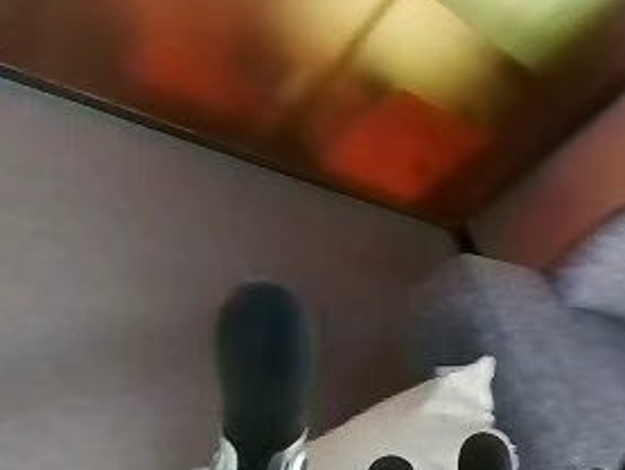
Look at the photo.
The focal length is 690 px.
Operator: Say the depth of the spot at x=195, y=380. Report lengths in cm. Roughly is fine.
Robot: 91 cm
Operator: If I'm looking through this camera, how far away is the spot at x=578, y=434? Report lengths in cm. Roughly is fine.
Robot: 67 cm
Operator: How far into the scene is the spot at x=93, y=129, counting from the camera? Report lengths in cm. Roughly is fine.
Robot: 107 cm
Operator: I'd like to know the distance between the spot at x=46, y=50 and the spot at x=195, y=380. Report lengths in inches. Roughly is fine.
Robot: 19 in
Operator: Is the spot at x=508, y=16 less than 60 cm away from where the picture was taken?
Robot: no
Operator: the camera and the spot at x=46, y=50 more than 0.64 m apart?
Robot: yes
